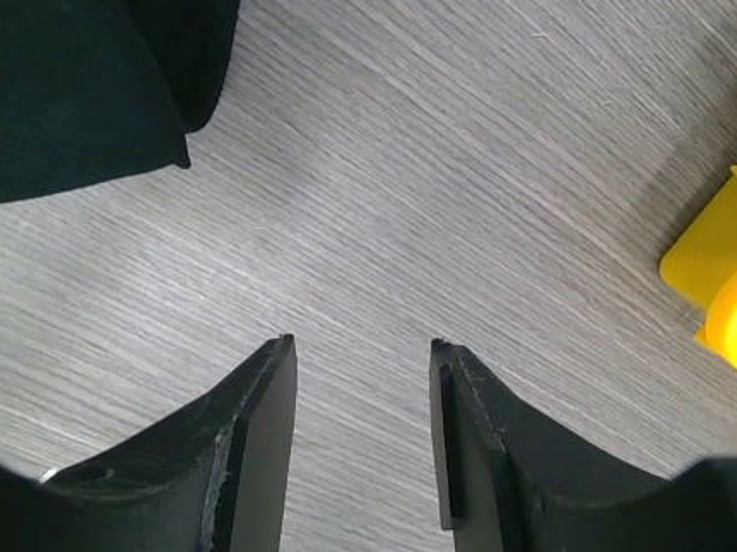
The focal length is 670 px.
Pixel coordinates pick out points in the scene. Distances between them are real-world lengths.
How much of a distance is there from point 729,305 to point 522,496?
7.55 inches

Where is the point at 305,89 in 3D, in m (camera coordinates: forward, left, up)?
(0.223, 0.021, 0.062)

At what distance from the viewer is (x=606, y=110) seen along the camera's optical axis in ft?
0.829

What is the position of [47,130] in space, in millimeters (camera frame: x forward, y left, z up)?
(154, 74, 33)

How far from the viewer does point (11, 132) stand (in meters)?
0.152

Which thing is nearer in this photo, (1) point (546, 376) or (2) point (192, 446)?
(2) point (192, 446)

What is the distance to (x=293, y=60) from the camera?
0.219 metres

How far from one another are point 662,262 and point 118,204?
0.215m

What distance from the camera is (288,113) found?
224 mm

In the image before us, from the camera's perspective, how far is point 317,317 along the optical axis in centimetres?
25.3

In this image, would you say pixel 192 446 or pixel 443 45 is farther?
pixel 443 45

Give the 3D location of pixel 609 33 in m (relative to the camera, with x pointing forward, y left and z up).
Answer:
(0.242, -0.088, 0.089)

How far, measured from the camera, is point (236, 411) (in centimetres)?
9.9

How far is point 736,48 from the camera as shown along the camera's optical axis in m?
0.257

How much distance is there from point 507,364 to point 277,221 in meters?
0.116

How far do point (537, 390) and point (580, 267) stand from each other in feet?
0.190

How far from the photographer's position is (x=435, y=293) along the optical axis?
262mm

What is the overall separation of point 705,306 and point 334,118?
0.159 meters

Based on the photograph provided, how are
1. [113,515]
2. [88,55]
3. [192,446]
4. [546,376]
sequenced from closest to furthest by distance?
[113,515], [192,446], [88,55], [546,376]

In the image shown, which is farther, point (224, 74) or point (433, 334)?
point (433, 334)

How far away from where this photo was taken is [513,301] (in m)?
0.272

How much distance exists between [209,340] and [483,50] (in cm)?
14.2

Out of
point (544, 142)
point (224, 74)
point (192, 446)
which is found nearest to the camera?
point (192, 446)
